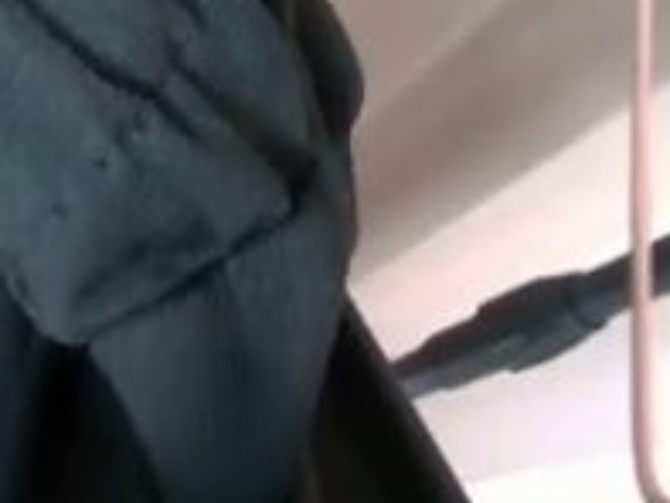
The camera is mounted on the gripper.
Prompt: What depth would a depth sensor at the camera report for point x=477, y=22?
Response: 82.6 centimetres

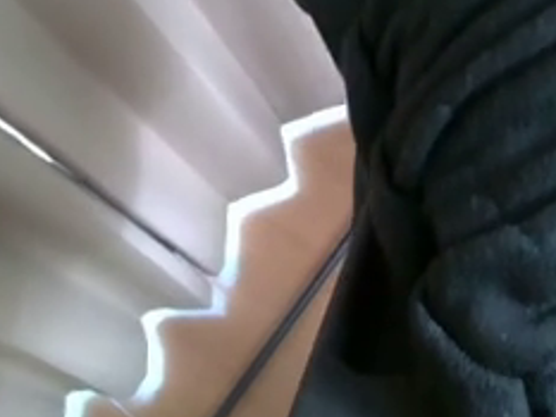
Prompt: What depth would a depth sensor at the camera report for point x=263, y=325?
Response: 141.9 centimetres

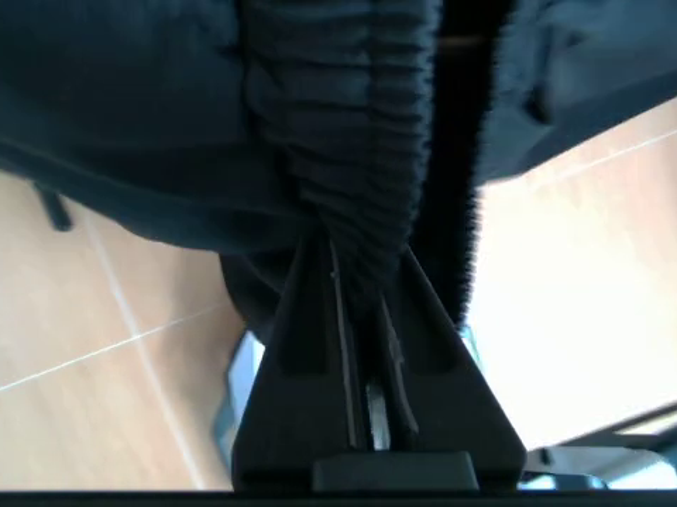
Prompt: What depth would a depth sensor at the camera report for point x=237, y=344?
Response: 119.2 centimetres

